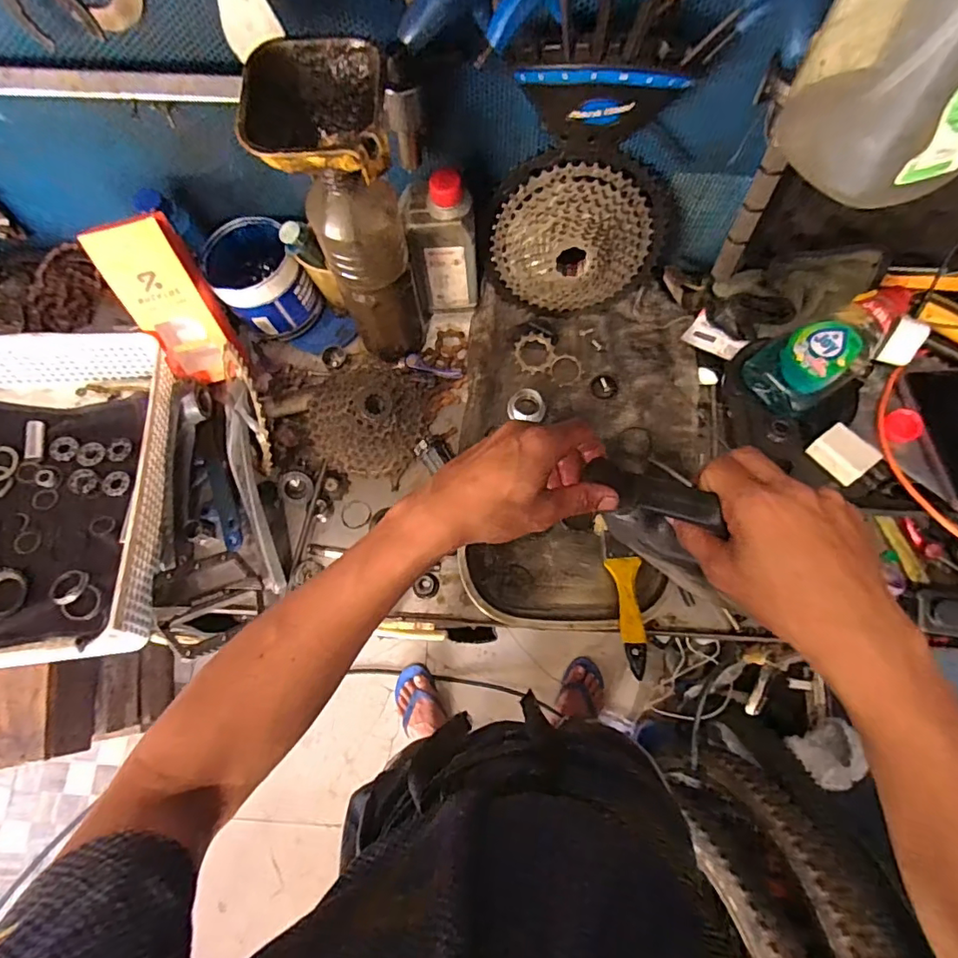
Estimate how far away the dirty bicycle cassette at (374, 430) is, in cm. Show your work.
Edge pixels: (304, 423), (427, 423)
Actual size ≈ 13.7 cm
Size in the image = 427 − 304 = 123 px
Focal length ≈ 530 px
Depth = focal length × actual size ÷ size in the image = 530 × 13.7 ÷ 123 = 59.0 cm
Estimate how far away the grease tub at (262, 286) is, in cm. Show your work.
Edge pixels: (226, 222), (294, 337)
Actual size ≈ 15.5 cm
Size in the image = √((294 − 226)² + (337 − 222)²) = 134 px
Depth = focal length × actual size ÷ size in the image = 530 × 15.5 ÷ 134 = 61.3 cm
